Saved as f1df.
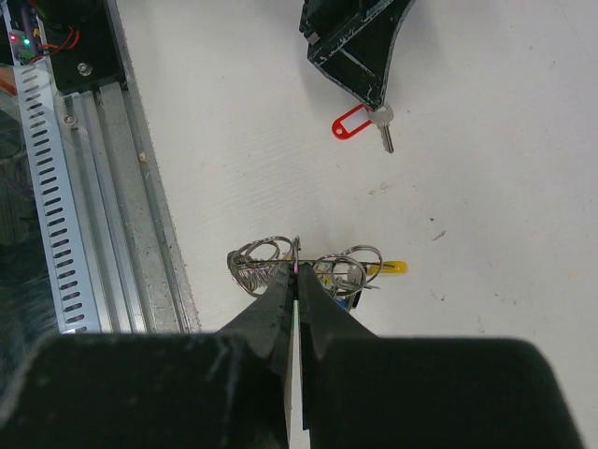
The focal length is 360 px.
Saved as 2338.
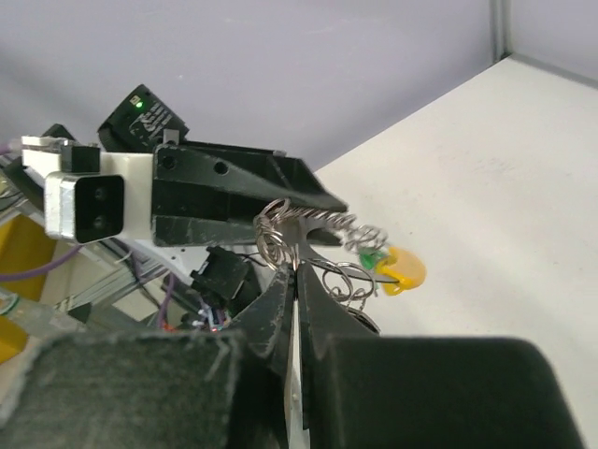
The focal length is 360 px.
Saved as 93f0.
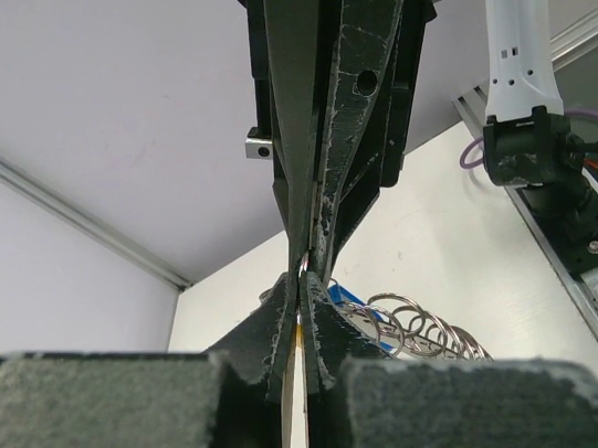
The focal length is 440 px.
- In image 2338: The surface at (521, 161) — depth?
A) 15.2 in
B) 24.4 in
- B
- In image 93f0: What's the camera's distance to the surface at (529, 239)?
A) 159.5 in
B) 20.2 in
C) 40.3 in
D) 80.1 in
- B
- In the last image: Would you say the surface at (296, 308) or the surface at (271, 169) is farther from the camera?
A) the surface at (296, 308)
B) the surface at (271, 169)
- B
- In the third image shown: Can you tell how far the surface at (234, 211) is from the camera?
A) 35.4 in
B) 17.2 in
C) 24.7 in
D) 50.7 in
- A
